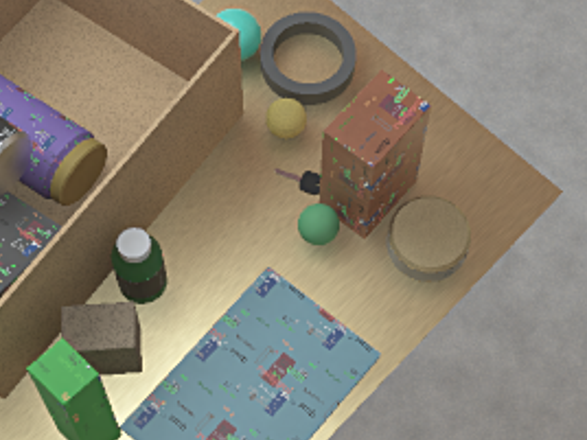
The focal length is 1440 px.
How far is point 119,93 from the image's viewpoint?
5.105 ft

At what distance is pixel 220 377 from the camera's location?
1.424 m

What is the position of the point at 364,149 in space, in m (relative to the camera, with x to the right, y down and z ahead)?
(0.066, -0.065, 1.344)

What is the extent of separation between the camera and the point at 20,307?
132.4 centimetres

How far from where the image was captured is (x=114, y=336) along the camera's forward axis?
1.369 m

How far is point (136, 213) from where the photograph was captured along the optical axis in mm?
1443

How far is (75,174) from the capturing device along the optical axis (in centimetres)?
145.0

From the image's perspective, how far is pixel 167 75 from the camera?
1565 millimetres

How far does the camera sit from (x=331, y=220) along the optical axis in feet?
4.789

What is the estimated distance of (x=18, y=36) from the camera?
5.192 ft
